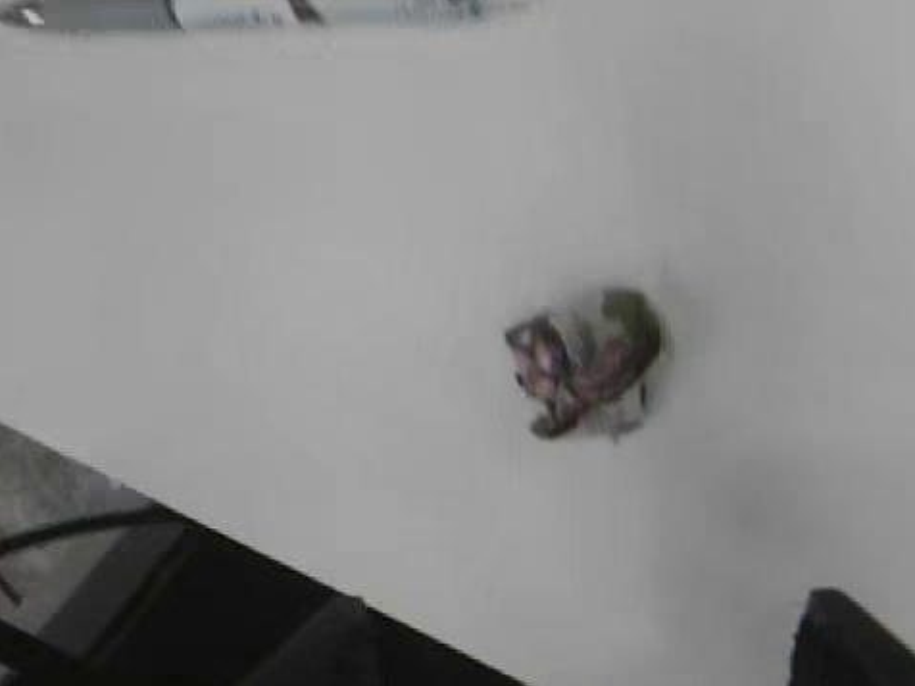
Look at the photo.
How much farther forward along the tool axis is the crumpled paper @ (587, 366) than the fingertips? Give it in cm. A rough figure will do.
Looks like 14 centimetres.
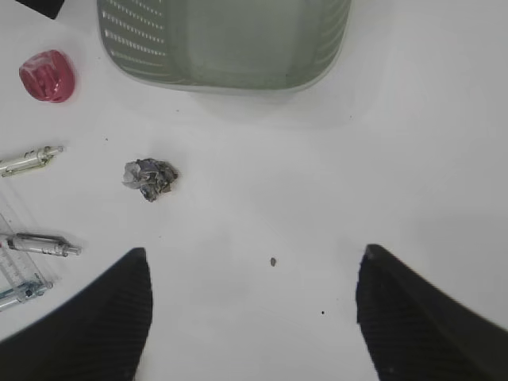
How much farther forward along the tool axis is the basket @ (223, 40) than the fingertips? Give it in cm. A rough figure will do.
Looks like 24 centimetres.
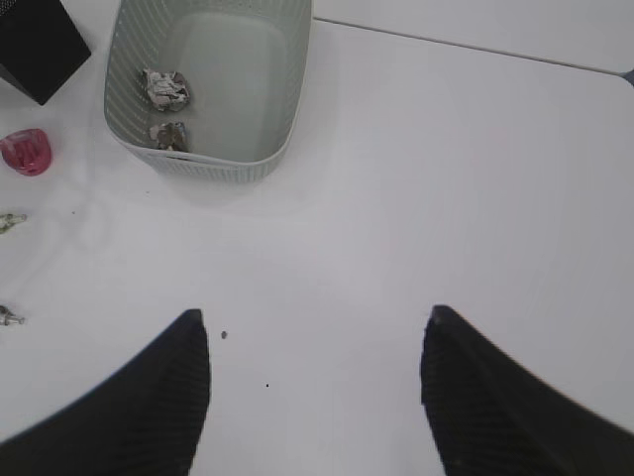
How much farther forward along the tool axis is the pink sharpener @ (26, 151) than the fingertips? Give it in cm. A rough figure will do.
Looks like 33 centimetres.
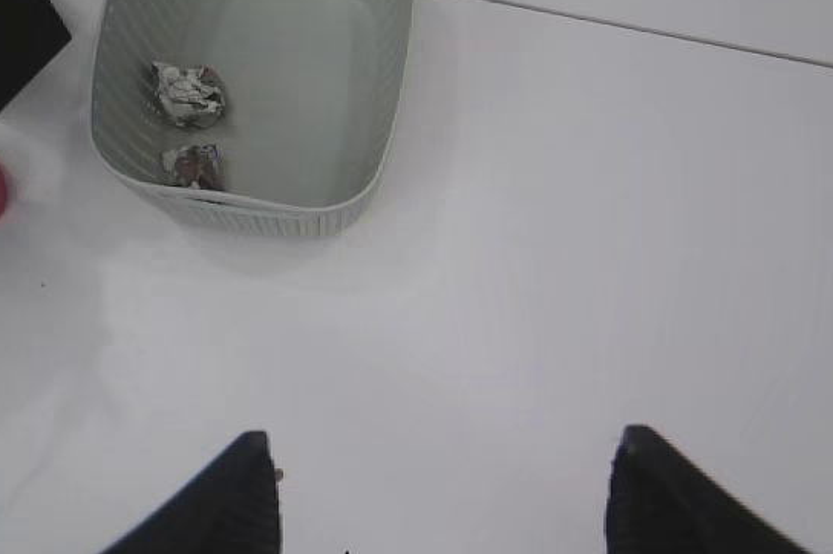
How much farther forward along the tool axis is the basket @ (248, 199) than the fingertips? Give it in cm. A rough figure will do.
Looks like 26 centimetres.
